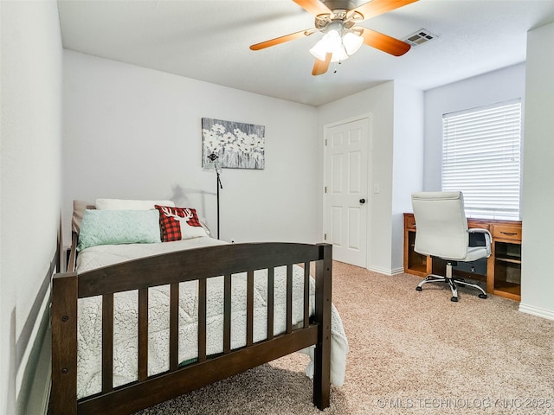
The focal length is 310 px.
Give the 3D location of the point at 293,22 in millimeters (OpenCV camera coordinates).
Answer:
(130, -1428, 2367)

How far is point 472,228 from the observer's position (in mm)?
3102

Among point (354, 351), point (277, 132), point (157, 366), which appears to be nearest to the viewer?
point (157, 366)

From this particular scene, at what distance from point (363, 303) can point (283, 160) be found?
2.34 meters

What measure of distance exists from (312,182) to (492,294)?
2.61m

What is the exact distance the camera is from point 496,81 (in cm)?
334

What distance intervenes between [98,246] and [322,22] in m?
2.18

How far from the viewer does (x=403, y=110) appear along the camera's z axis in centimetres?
378

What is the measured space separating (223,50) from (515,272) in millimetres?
3672

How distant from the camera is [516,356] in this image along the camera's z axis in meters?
1.85

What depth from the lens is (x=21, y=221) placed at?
1029 millimetres

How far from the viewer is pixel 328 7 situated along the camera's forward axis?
6.26ft

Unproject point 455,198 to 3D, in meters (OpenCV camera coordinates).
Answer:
(1.58, -0.08, 2.71)

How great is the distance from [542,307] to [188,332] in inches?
111

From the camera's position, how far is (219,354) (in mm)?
1171

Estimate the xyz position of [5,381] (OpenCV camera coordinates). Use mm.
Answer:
(-669, 430, 759)

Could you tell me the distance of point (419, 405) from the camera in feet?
4.69

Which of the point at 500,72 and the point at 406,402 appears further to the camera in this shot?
the point at 500,72

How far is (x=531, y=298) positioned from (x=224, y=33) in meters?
3.34

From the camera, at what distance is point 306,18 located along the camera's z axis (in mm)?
2322

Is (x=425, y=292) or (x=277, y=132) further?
(x=277, y=132)

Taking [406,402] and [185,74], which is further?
[185,74]

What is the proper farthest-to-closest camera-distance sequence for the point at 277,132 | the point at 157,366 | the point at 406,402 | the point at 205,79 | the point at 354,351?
the point at 277,132
the point at 205,79
the point at 354,351
the point at 406,402
the point at 157,366
